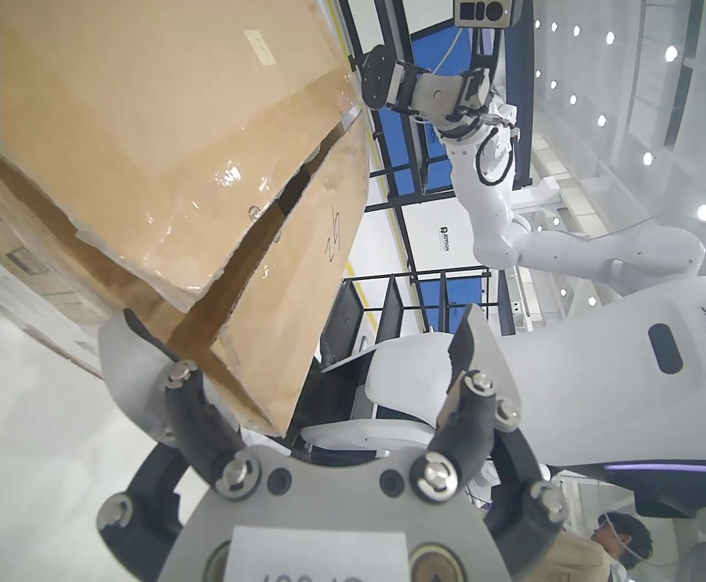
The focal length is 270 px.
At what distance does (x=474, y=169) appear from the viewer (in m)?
0.380

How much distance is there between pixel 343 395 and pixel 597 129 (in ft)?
19.180

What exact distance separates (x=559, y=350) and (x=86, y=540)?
59.0 cm

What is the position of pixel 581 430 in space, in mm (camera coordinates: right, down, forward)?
(323, 178, 327)

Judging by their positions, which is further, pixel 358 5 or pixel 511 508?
pixel 358 5

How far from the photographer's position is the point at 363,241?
2591mm

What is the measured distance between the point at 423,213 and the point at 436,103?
10.590 feet

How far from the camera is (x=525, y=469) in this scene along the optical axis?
6.9cm

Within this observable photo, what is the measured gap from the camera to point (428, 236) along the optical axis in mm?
3465

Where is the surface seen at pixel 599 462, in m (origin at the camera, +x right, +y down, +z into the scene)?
(0.340, 0.215, 0.310)

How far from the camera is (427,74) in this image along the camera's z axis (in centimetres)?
28.5

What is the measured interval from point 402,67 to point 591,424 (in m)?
0.495

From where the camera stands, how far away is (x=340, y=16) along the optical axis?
220.3 cm

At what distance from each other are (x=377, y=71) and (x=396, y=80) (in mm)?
25

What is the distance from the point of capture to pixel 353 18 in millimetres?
2196

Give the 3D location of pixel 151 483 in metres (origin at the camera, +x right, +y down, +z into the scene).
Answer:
(-0.051, 0.051, 0.068)

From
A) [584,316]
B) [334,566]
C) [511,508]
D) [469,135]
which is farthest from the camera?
[584,316]

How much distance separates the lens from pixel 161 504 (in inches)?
2.66

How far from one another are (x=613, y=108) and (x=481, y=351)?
5.814 metres

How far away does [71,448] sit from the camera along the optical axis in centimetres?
19.2

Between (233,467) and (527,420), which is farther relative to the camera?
(527,420)

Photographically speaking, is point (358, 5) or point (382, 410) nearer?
point (382, 410)

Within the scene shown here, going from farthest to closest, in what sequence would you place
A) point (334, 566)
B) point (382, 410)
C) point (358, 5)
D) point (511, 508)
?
point (358, 5) → point (382, 410) → point (511, 508) → point (334, 566)
